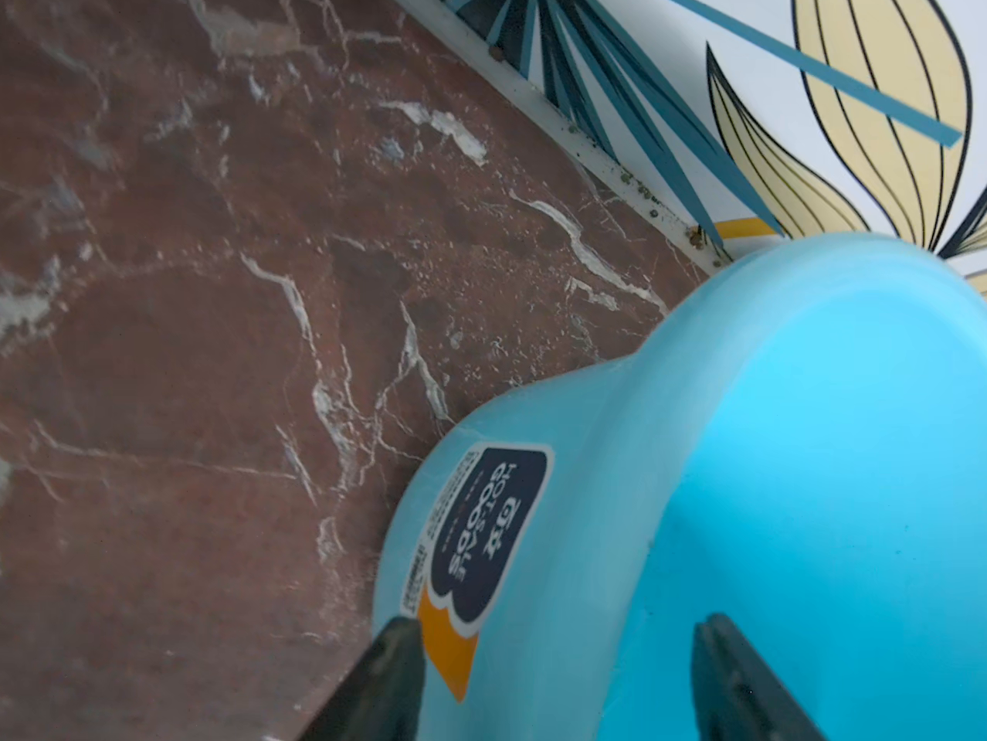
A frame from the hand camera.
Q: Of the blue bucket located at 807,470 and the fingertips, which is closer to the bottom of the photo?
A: the fingertips
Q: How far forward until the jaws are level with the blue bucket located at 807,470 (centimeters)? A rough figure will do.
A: 10
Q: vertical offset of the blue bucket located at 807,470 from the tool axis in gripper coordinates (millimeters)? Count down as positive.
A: 50
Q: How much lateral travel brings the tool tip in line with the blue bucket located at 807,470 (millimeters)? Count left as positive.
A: -102
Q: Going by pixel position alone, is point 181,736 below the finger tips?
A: yes
